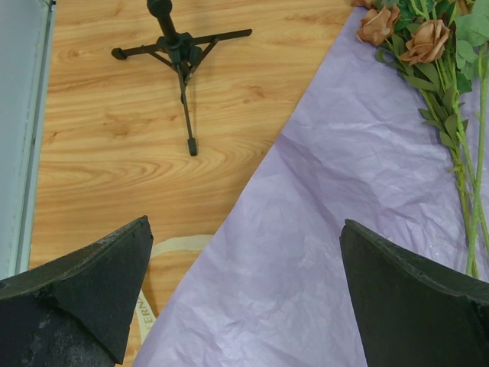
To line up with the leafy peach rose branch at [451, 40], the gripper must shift right.
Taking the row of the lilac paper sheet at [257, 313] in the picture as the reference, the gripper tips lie above it.
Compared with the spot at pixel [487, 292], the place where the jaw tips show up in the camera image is higher.
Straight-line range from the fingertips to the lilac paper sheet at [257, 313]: 17.9 centimeters.
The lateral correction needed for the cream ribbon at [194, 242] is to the left.
